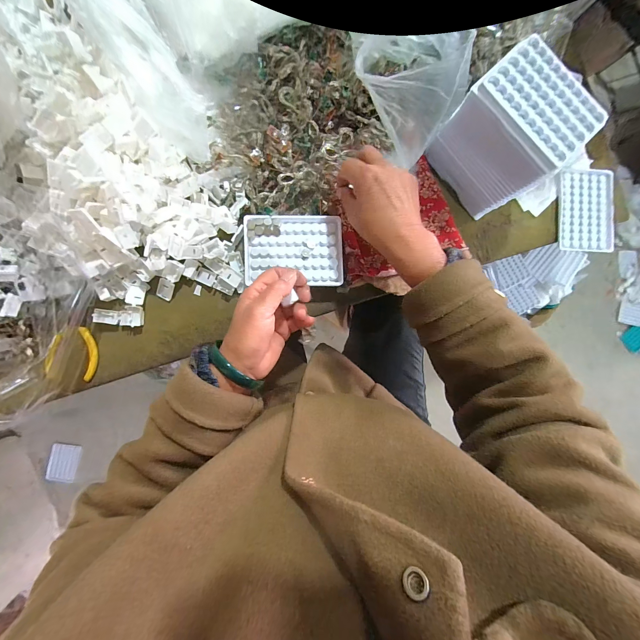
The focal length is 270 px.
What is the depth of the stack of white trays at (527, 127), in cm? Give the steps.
Endpoints: (450, 187), (574, 77)
True size ≈ 21.2 cm
Size in pixels = √((574 - 450)² + (187 - 77)²) = 166 px
Distance = focal length · true size / size in pixels = 270 · 21.2 / 166 = 34.5 cm
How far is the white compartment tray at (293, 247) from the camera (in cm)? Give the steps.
Endpoints: (244, 250), (342, 250)
True size ≈ 13.3 cm
Size in pixels = 342 - 244 = 98 px
Distance = focal length · true size / size in pixels = 270 · 13.3 / 98 = 36.6 cm
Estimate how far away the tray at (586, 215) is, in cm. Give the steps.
Endpoints: (585, 170), (585, 252)
True size ≈ 13.0 cm
Size in pixels = 252 - 170 = 82 px
Distance = focal length · true size / size in pixels = 270 · 13.0 / 82 = 42.8 cm
